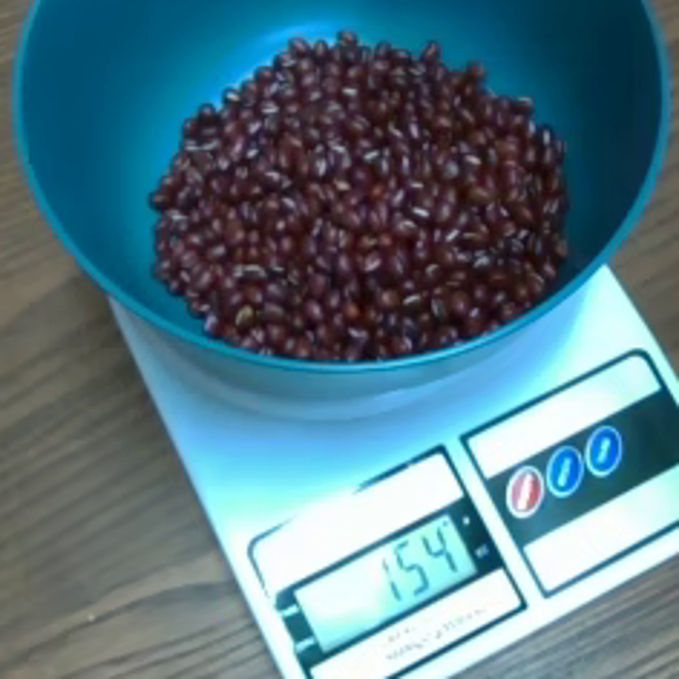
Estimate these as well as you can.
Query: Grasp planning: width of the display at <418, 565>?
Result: 2.2 centimeters
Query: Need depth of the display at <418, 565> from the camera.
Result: 28.7 centimeters
